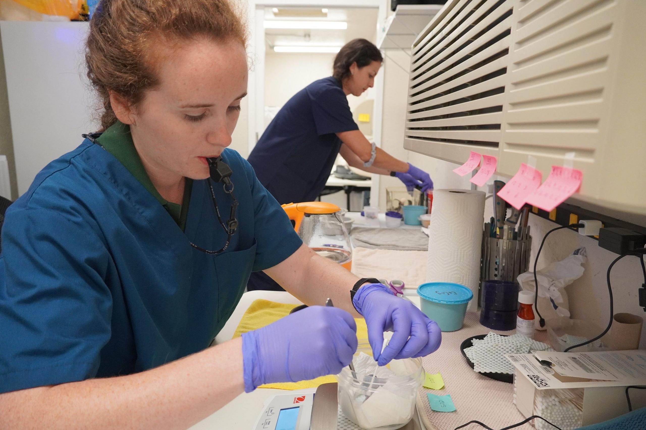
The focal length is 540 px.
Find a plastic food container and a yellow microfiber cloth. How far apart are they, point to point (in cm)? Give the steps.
Plastic food container: at (380, 393), depth ≈ 72.5 cm
Yellow microfiber cloth: at (273, 314), depth ≈ 110.9 cm
Offset in the image plane ≈ 18.3 cm
Depth offset = 110.9 - 72.5 = 38.4 cm
Distance = √(offset in the image plane² + depth offset²) = √(18.3² + 38.4²) = 42.5 cm
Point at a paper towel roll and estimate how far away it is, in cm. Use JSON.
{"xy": [456, 239], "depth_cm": 115.9}
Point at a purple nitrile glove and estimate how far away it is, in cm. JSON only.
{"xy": [299, 347], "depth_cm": 68.2}
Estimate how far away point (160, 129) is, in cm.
75.6
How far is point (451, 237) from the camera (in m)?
1.163
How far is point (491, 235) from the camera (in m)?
1.181
